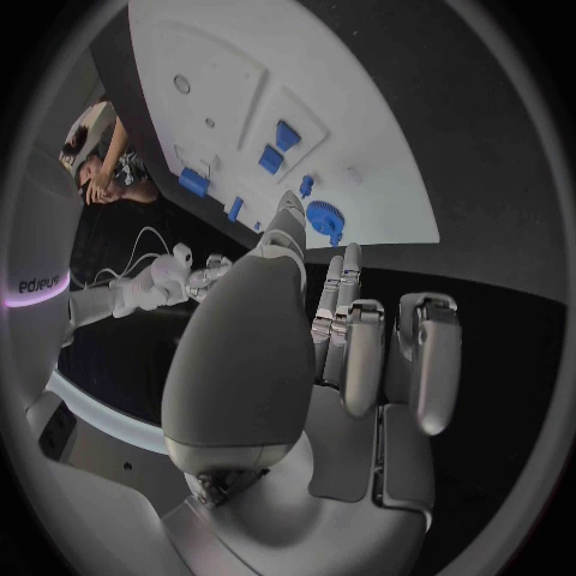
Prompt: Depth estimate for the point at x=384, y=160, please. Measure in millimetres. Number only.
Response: 116

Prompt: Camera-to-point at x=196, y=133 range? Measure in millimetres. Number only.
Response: 169

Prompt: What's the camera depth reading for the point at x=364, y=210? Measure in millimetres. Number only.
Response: 192

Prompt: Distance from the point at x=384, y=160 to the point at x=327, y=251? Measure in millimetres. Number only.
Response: 291

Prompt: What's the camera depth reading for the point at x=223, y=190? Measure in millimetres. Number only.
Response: 309

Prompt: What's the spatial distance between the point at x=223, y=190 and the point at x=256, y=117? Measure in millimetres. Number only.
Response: 211

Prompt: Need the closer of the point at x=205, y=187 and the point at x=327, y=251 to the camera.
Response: point at x=205, y=187

